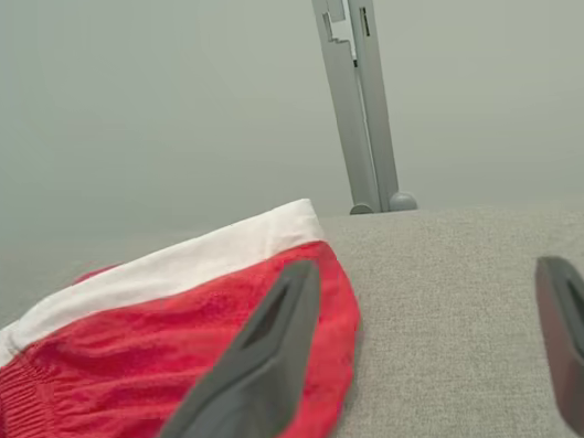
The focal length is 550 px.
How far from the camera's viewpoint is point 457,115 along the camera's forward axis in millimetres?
724

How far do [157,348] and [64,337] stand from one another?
3.8cm

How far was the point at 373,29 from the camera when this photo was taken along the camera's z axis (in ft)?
2.313

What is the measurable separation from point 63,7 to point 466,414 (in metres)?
0.757

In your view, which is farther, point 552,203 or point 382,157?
point 382,157

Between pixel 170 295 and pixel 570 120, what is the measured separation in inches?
24.02

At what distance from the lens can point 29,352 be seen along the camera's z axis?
0.828 feet

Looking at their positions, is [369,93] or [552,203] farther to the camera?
[369,93]

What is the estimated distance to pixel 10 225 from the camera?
0.986 meters

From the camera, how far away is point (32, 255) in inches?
21.53

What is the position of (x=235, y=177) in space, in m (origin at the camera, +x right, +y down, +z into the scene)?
(-0.079, -0.062, 0.844)

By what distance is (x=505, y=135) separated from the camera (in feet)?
2.354

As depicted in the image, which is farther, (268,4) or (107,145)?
(107,145)

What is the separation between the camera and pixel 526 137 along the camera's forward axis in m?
0.711

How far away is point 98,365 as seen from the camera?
10.03 inches

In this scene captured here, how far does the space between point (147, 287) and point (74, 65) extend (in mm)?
630

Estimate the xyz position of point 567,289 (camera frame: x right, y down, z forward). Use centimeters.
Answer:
(4.9, 1.3, 9.0)

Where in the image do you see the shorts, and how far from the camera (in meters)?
[131, 378], 0.251 meters
